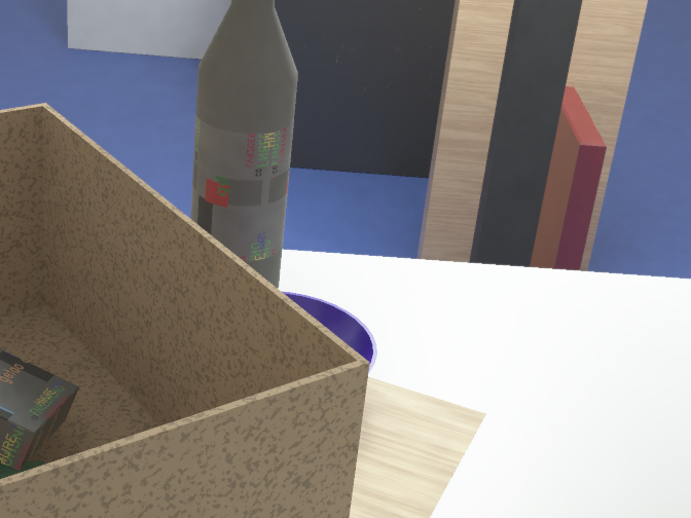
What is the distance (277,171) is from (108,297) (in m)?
0.17

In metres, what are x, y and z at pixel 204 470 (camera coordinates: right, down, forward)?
(-0.068, 0.102, 0.612)

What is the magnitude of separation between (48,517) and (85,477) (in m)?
0.02

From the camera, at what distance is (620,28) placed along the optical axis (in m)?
2.39

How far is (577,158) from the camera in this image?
2.22m

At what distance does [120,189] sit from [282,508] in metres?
0.27

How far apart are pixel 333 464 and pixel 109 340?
28.2cm

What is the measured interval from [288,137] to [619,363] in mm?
315

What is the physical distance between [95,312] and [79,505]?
1.145ft

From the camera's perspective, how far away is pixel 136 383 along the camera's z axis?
2.880 ft

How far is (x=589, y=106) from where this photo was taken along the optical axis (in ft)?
8.10

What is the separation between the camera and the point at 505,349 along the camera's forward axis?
1001 millimetres

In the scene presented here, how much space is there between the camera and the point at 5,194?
916 mm

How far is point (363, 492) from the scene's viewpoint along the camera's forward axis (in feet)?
2.71

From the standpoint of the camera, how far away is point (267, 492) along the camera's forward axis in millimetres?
649

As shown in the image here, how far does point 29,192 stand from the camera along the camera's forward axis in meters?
0.93

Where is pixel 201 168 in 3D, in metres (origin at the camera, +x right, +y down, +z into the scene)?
(-0.112, -0.070, 0.977)

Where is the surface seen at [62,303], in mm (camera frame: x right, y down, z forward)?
(-214, 34, 953)
